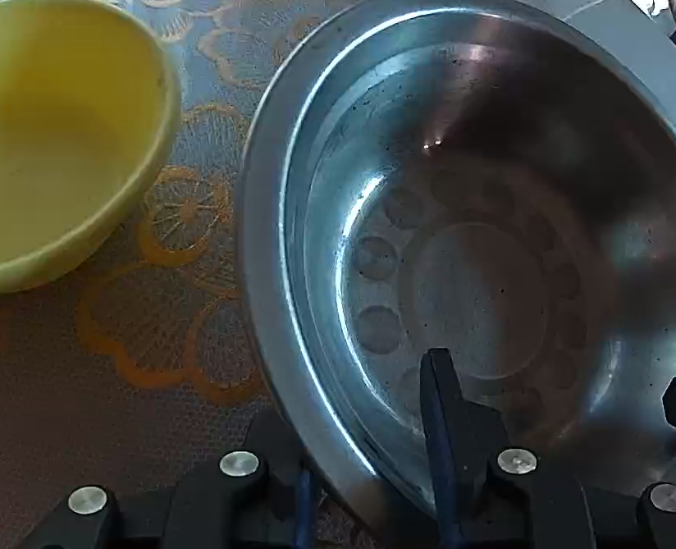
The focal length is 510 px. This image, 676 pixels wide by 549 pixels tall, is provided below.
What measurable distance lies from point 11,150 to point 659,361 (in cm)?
25.3

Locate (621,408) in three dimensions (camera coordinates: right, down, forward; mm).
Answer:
(102, 51, 160)

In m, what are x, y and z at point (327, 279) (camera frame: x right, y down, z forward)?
(-0.003, 0.002, 0.158)

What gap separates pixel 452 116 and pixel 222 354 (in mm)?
113

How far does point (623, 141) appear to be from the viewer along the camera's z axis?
16.6 cm

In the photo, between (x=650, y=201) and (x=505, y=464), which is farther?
(x=650, y=201)

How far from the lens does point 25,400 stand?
129 millimetres

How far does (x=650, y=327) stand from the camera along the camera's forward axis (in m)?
0.17

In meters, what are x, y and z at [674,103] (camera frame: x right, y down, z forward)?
(0.270, -0.133, 0.322)

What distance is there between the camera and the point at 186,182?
0.578 ft

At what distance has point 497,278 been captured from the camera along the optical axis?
0.18 m

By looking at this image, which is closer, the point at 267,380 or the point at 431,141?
the point at 267,380

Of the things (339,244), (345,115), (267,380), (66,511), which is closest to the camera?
(66,511)

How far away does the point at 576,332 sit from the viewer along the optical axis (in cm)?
17.7

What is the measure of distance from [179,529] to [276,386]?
0.113 feet

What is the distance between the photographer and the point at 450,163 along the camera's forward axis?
0.591 feet

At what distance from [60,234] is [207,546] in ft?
0.40

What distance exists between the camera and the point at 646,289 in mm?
171

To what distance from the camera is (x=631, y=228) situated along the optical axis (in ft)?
0.57

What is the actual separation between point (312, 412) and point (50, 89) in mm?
153

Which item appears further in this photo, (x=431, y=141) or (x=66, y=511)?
(x=431, y=141)

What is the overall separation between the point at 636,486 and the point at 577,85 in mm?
144

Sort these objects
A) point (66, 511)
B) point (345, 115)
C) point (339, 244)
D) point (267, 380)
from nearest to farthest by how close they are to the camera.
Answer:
point (66, 511) → point (267, 380) → point (345, 115) → point (339, 244)
